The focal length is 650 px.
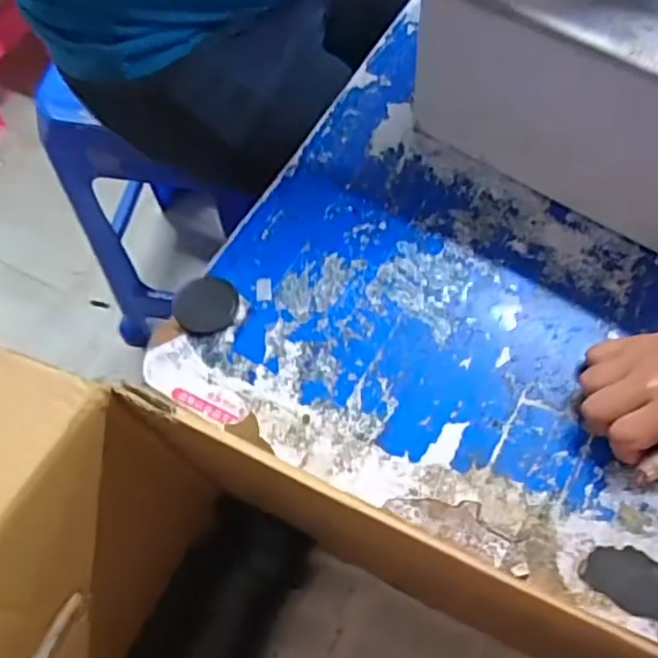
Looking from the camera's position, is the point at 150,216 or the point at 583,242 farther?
the point at 150,216

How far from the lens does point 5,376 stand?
1.663ft

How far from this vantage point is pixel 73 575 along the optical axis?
527 millimetres

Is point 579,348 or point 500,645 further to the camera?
point 500,645

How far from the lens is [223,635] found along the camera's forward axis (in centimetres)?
68.3

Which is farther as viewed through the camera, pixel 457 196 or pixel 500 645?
pixel 500 645

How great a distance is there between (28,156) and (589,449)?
151.6cm

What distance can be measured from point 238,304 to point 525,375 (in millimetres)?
238

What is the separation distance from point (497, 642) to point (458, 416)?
0.351m

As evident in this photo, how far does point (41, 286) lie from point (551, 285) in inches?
43.99

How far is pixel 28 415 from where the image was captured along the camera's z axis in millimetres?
471

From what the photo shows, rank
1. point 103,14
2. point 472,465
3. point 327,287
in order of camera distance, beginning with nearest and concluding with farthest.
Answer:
point 472,465 < point 327,287 < point 103,14

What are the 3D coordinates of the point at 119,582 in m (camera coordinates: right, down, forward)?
(-0.199, 0.246, 0.648)

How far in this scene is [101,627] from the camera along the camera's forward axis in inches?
24.90

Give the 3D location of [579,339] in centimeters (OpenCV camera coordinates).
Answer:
(20.3, 0.9, 50.3)

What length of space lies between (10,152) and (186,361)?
4.297 feet

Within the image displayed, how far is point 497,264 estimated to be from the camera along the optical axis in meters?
0.544

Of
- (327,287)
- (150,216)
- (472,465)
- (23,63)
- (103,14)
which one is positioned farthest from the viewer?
(23,63)

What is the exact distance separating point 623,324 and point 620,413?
104 millimetres

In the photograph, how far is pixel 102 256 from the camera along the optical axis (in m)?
1.100

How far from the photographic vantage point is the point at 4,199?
61.72 inches

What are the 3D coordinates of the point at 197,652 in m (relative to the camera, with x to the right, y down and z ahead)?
(-0.132, 0.331, 0.671)

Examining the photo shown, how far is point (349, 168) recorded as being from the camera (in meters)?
0.593
